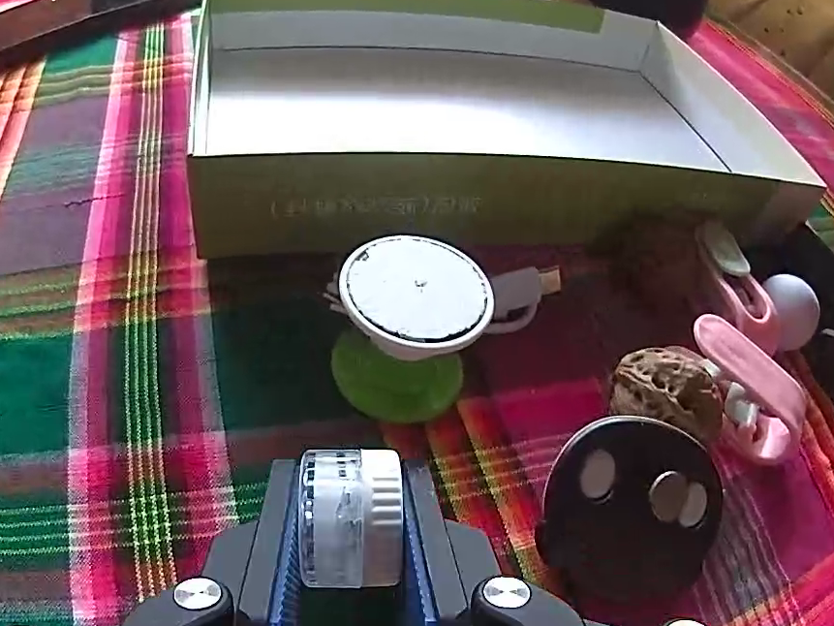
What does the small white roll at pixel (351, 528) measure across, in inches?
0.7 inches
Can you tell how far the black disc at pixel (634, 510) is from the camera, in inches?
4.5 inches
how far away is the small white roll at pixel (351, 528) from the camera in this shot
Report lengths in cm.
10.0 centimeters
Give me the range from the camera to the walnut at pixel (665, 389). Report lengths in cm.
12.5 centimeters
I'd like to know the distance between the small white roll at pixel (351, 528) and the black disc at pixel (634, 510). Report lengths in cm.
6.3 centimeters
